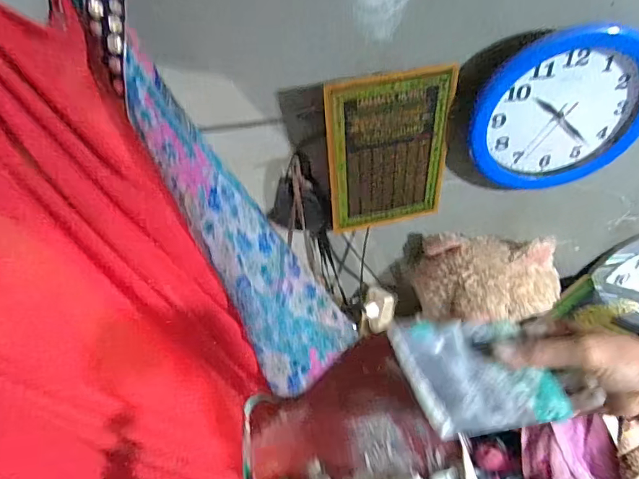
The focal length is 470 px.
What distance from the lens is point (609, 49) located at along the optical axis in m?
0.63

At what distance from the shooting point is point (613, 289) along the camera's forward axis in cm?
99.6

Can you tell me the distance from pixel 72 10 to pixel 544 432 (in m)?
0.91

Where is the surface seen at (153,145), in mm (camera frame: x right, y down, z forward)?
(-196, -111, 580)

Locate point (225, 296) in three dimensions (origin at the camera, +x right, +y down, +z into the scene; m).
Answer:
(-0.122, 0.075, 0.629)

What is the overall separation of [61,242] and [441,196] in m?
0.63

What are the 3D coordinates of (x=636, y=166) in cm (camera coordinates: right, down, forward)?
(58.4, -13.4, 83.0)

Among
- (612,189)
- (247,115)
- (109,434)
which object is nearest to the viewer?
(109,434)

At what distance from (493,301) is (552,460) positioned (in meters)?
0.28

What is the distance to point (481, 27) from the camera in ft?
2.16

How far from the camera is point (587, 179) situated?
84.0cm

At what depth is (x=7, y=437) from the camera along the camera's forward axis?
31.6 cm

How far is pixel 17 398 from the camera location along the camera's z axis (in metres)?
0.34

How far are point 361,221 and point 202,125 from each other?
0.31 m

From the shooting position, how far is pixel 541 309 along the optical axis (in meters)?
0.84

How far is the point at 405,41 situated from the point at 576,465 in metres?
0.73

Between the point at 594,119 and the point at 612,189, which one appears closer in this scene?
the point at 594,119

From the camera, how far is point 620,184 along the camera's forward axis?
2.806 ft

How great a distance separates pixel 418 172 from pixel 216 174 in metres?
0.35

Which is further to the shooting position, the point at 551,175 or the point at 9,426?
the point at 551,175

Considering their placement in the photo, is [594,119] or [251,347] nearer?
[251,347]

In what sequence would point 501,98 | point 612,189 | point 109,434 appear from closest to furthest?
point 109,434
point 501,98
point 612,189

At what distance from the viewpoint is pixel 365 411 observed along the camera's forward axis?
1.036 ft
